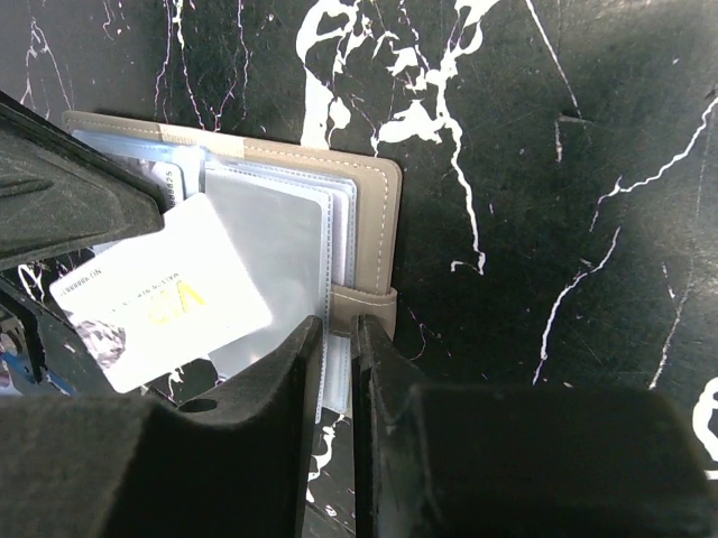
the white card at 165,297 separation from fingertips: 8.2 cm
